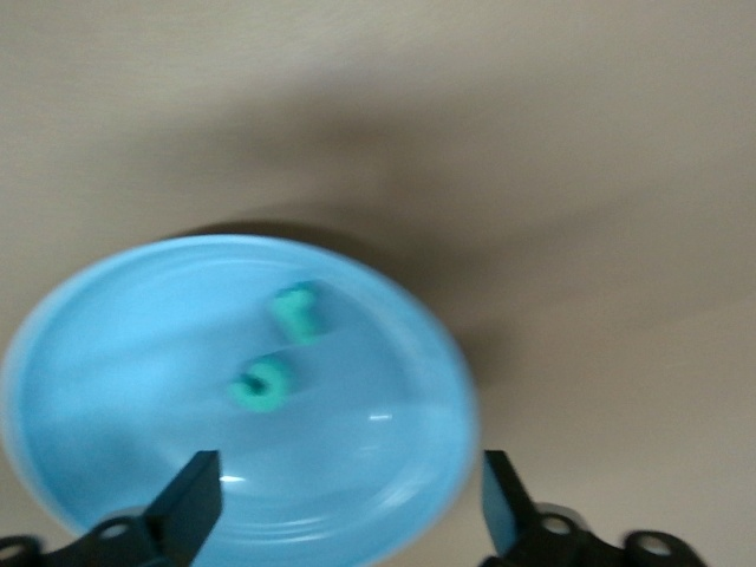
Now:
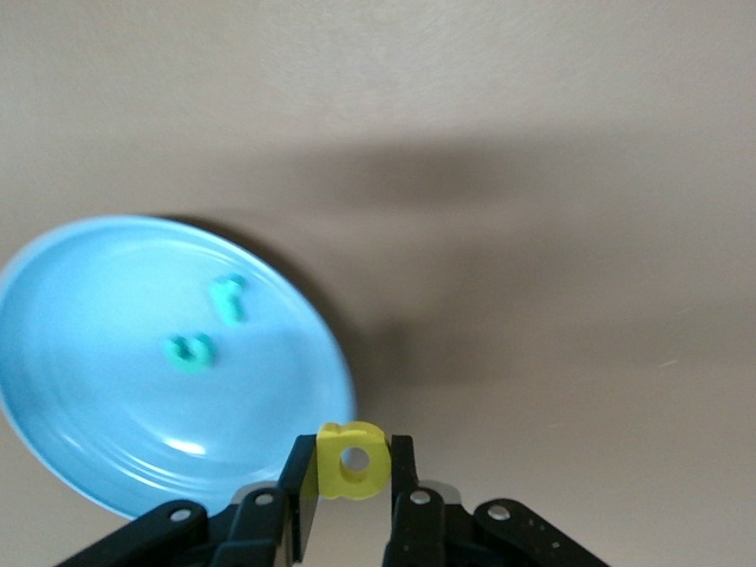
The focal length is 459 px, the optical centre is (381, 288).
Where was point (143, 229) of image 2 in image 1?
[178, 253]
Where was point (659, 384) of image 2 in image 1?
out of view
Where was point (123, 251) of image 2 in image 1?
[154, 286]
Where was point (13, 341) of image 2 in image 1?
[49, 431]
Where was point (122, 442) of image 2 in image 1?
hidden
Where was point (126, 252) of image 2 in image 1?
[159, 287]
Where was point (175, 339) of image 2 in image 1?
[240, 375]
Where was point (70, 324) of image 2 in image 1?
[110, 391]
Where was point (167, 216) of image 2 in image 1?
[197, 230]
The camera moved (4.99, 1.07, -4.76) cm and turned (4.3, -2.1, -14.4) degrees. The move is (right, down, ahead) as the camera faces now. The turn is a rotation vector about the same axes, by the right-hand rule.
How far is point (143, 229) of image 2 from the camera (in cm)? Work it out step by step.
Match in image 1: (178, 253)
Lens distortion: small
With the camera's turn undone = (178, 253) rotated by (-4.3, 2.1, 14.4) degrees = (209, 241)
Parallax in x = 209 - 143 = 66 px
Pixels from centre = 209 - 381 = -172 px
Depth = (focal length × move right - pixels from centre × move ahead) / parallax = (459 × 4.99 - (-172) × (-4.76)) / 66 = (2290.41 - 818.72) / 66 = 1471.69 / 66 = 22.3 cm
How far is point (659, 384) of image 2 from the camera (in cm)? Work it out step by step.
Match in image 1: out of view, so can't triangulate
Depth ≈ 24.8 cm
